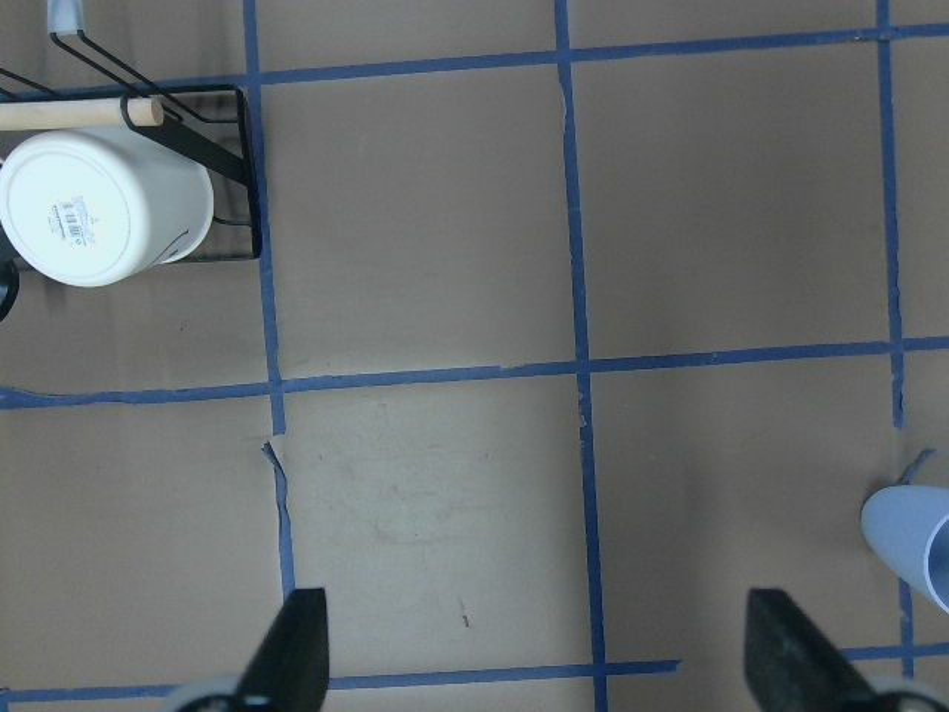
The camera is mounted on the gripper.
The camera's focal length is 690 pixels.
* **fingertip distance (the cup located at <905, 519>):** 0.411 m
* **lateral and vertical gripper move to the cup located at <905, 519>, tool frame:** 0.275 m right, then 0.083 m down
